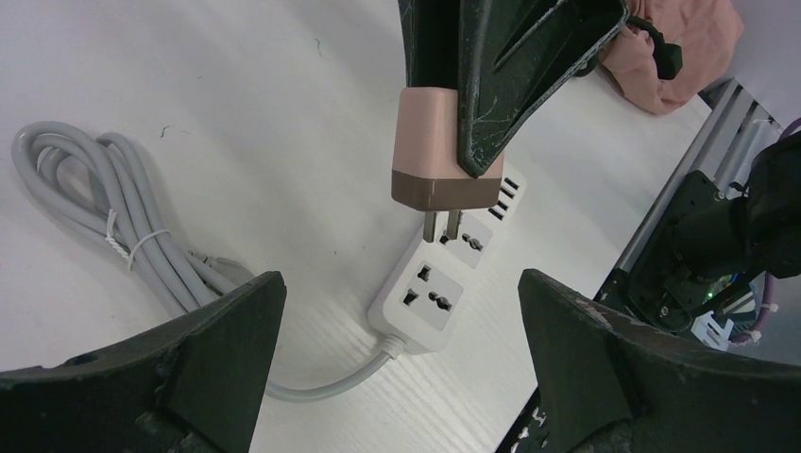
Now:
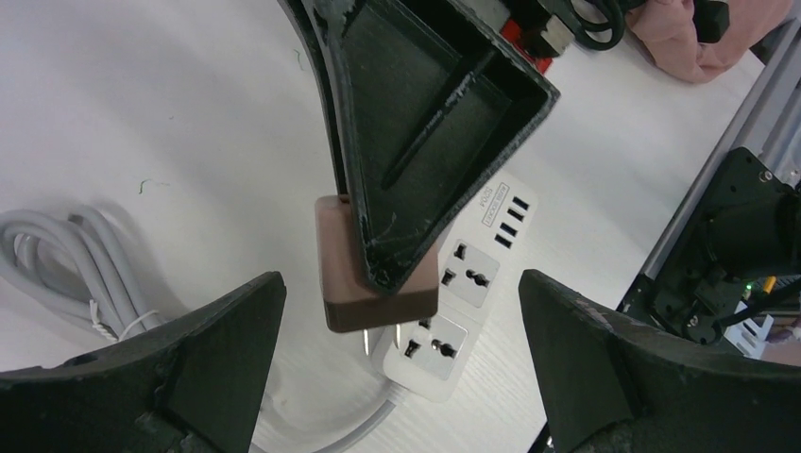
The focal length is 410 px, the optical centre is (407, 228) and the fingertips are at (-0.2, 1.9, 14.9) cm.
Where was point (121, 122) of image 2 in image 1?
[152, 74]
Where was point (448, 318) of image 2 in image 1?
[446, 273]
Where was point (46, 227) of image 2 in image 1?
[78, 142]
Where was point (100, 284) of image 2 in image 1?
[121, 200]
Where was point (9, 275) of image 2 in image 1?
[32, 180]
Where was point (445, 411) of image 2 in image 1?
[439, 361]
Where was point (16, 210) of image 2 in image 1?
[49, 122]
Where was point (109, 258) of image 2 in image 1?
[132, 180]
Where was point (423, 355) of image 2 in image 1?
[420, 305]
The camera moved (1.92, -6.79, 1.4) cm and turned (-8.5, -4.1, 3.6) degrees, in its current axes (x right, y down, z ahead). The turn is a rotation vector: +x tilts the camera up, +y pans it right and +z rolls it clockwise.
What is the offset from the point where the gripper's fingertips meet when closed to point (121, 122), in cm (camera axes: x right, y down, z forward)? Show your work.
Match in image 1: (152, 74)
Lens distortion: small
Corrected for the turn = (152, 74) rotated by (8.5, 4.1, -3.6) degrees = (165, 25)
Disparity in y = 25 - 122 = -97 px
Pixels from centre = 25 - 228 = -203 px
Depth = (focal length * move down - pixels from centre * move ahead) / disparity = (410 * (-6.79) - (-203) * 1.4) / (-97) = (-2783.9 - (-284.2)) / (-97) = -2499.7 / (-97) = 25.8 cm
Right of the camera ~ -18.2 cm
Down from the camera ~ -6.8 cm
From the fingertips = (right, down, depth) - fingertips = (-18.2, -6.8, 25.8) - (-0.2, 1.9, 14.9) = (-18.0, -8.7, 10.9) cm
Between the fingers? no
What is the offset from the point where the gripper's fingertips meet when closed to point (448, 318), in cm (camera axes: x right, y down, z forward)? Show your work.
Match in image 1: (446, 273)
Lens distortion: small
Corrected for the turn = (446, 273) rotated by (8.5, 4.1, -3.6) degrees = (476, 209)
Disparity in y = 209 - 318 = -109 px
Pixels from centre = 209 - 228 = -19 px
Depth = (focal length * move down - pixels from centre * move ahead) / disparity = (410 * (-6.79) - (-19) * 1.4) / (-109) = (-2783.9 - (-26.6)) / (-109) = -2757.3 / (-109) = 25.3 cm
Right of the camera = (x - centre x) * depth / focal length = (448 - 407) * 25.3 / 410 = 2.5 cm
Down from the camera = (y - centre y) * depth / focal length = (318 - 228) * 25.3 / 410 = 5.6 cm
From the fingertips = (right, down, depth) - fingertips = (2.5, 5.6, 25.3) - (-0.2, 1.9, 14.9) = (2.7, 3.7, 10.4) cm
Between the fingers? no
